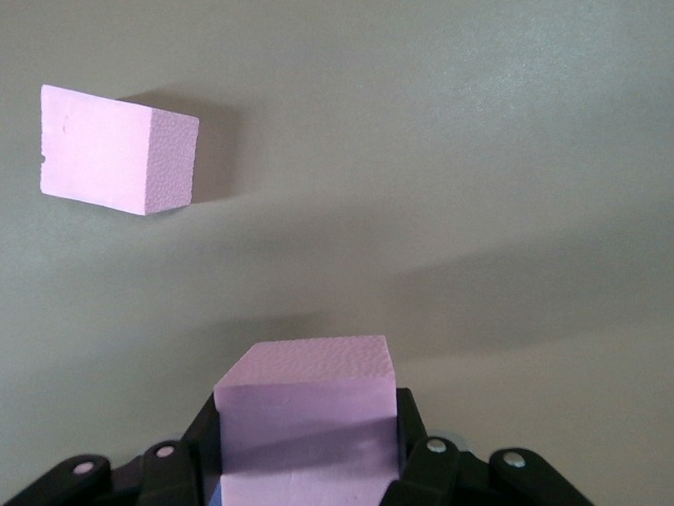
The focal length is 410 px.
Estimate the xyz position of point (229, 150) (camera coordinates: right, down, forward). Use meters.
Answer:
(-0.075, -0.071, 0.277)

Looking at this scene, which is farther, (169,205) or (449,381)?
(449,381)

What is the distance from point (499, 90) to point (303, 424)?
22.8 cm

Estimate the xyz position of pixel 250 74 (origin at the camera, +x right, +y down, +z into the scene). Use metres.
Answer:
(-0.058, -0.118, 0.265)

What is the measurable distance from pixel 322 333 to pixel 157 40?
0.750ft

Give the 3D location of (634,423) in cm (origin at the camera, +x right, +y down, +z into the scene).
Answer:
(21.6, 12.3, 29.5)

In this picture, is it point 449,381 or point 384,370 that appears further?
point 449,381

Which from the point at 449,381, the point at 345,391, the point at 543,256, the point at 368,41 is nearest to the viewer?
the point at 345,391

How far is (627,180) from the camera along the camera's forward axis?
25.8 centimetres

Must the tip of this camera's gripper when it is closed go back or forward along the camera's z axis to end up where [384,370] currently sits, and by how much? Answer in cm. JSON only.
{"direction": "back", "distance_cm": 2.6}

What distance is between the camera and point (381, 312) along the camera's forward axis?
0.293 m

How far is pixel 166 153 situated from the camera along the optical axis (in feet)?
0.792

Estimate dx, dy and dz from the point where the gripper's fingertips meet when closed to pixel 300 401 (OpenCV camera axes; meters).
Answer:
(-0.002, -0.012, -0.032)

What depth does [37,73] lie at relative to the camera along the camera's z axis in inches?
10.91

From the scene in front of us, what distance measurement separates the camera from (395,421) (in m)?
0.132

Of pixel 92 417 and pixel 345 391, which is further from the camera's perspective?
pixel 92 417

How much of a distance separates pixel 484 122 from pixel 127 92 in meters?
0.238

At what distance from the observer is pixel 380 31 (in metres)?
0.252

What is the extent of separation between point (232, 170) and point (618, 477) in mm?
365

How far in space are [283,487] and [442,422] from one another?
0.677 ft

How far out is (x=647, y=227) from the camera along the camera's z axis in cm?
26.4

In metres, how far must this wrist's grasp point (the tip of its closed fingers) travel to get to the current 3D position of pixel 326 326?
0.136

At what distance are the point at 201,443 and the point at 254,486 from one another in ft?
0.096

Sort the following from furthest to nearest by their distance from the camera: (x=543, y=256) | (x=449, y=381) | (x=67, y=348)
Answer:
(x=67, y=348)
(x=449, y=381)
(x=543, y=256)

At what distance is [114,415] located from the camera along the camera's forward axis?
0.334 m

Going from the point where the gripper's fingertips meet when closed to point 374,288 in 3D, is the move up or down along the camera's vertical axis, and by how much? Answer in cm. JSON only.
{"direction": "up", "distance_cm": 3.6}

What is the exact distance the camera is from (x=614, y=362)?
286 mm
